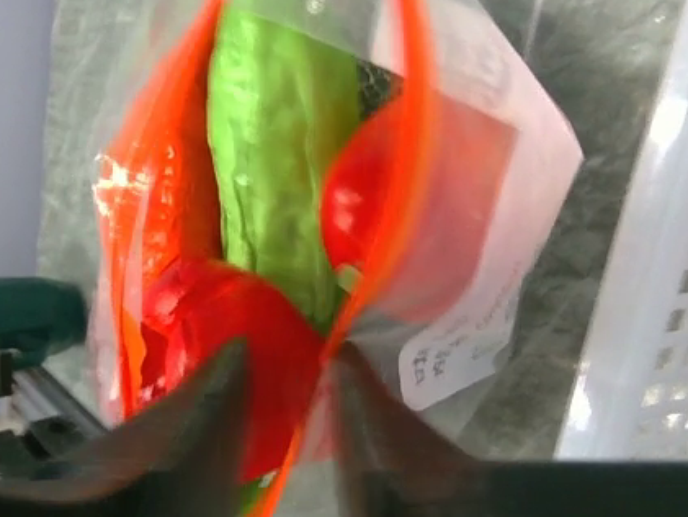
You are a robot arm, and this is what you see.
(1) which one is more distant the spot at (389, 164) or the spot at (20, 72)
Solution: spot at (20, 72)
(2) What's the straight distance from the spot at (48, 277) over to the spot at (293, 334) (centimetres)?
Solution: 58.0
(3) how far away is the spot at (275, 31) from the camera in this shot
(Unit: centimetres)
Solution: 14.5
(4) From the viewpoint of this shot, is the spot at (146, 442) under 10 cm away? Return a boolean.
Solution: True
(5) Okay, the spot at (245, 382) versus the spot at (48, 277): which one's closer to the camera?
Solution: spot at (245, 382)
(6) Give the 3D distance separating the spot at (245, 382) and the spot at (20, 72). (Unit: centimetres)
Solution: 61.7
